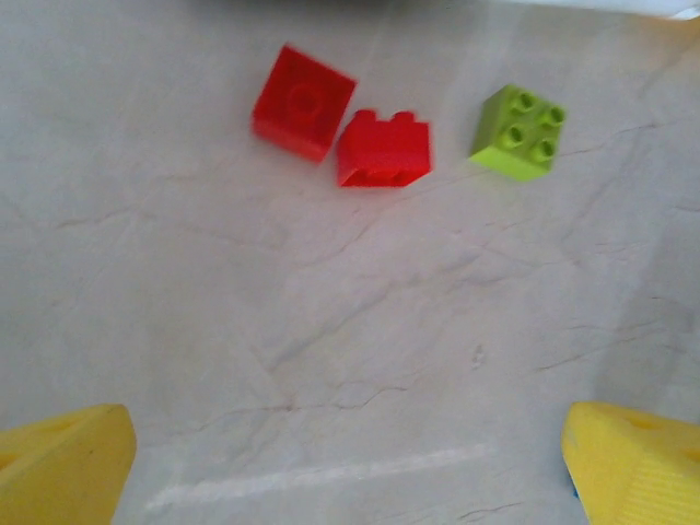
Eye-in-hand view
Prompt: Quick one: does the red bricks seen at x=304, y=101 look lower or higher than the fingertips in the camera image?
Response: higher

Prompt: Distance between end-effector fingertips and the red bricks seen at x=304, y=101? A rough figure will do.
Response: 12 cm

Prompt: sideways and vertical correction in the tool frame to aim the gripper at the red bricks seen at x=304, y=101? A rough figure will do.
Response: 2 cm to the left; 6 cm up

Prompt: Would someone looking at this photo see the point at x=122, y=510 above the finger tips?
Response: no

